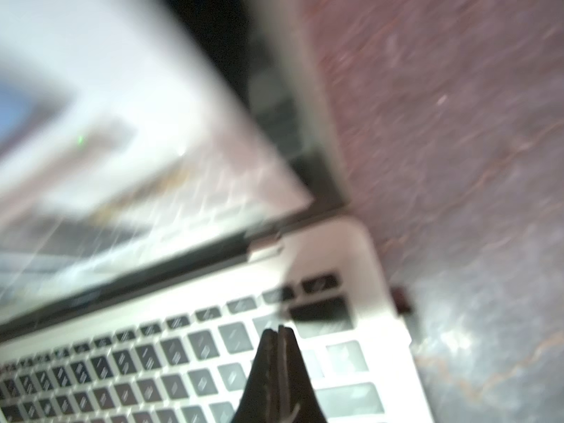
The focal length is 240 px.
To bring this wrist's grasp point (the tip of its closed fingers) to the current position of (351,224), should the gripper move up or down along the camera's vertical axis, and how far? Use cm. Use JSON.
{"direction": "up", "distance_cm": 4.4}

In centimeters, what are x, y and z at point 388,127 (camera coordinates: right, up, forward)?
(4.1, 3.1, 9.3)

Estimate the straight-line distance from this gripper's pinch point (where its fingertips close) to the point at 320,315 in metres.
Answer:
0.021

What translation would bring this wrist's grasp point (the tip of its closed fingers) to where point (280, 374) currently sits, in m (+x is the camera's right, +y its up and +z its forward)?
(0.001, 0.003, -0.023)

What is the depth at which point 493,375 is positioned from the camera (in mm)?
100

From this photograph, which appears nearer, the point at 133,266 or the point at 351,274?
the point at 351,274

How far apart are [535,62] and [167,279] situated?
169 mm

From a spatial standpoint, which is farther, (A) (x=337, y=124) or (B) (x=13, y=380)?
(B) (x=13, y=380)

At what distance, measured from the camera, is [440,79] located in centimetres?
8.6

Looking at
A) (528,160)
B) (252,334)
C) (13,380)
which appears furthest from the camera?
(13,380)

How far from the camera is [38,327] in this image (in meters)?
0.148

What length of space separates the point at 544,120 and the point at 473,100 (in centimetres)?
2.3

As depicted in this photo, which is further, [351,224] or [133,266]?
[133,266]

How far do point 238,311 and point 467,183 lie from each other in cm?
10.7

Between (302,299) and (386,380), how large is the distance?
4.7 cm

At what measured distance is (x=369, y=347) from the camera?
4.01 inches

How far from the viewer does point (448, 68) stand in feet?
0.280

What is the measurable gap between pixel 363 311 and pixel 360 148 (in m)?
0.063

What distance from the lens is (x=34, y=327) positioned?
0.488ft

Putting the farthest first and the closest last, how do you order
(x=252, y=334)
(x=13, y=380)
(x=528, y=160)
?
(x=13, y=380) > (x=252, y=334) > (x=528, y=160)

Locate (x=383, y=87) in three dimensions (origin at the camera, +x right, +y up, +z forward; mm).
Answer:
(39, 44, 91)

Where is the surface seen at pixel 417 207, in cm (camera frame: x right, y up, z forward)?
(5.4, 0.2, 9.5)

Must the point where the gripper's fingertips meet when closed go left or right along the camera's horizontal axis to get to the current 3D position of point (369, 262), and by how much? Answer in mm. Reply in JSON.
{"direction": "right", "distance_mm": 37}

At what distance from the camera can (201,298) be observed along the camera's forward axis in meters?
0.116

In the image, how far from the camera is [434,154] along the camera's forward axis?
3.58 inches

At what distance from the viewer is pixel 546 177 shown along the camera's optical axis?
0.278ft

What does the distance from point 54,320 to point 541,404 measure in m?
0.247
